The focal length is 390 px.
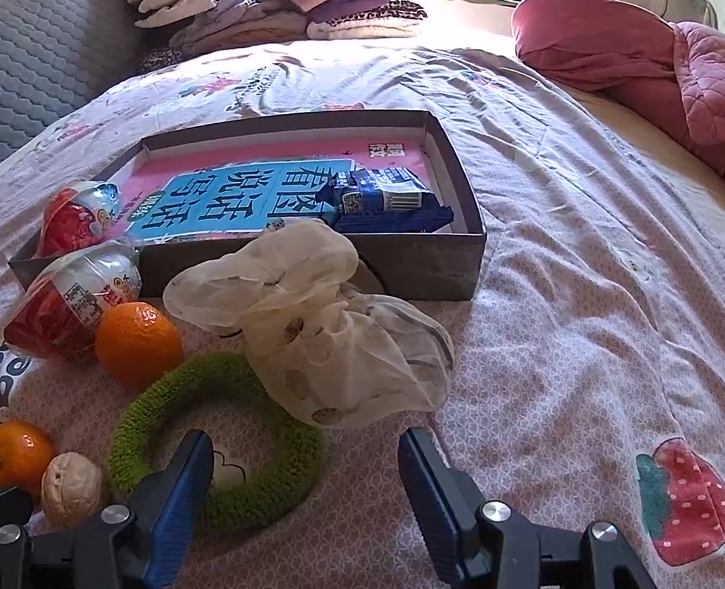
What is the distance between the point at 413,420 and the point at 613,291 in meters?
0.145

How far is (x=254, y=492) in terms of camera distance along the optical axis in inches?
4.19

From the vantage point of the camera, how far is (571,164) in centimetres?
32.9

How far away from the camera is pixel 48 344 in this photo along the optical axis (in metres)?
0.129

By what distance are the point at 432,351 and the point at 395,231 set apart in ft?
0.300

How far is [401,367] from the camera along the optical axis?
11.5 centimetres

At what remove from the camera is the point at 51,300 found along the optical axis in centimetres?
12.9

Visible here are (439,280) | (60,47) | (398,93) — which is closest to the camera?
(439,280)

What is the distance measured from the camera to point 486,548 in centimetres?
6.7

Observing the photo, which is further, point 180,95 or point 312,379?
point 180,95

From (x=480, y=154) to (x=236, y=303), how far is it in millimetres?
299

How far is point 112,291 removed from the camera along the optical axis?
0.485 ft

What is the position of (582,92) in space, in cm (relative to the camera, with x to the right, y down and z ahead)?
(44.3, -40.4, 60.4)

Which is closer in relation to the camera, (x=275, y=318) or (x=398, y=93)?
(x=275, y=318)

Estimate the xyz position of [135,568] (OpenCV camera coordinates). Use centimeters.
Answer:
(-4.3, 5.3, 5.2)

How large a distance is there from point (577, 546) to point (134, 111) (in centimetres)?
72.9

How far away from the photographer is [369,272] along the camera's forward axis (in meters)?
0.167

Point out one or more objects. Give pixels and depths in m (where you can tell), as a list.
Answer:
- white scrunchie [312,324]: 0.104 m
- red quilt [724,89]
- blue packet [379,197]: 0.202 m
- shallow grey box [432,267]: 0.182 m
- green ring [218,437]
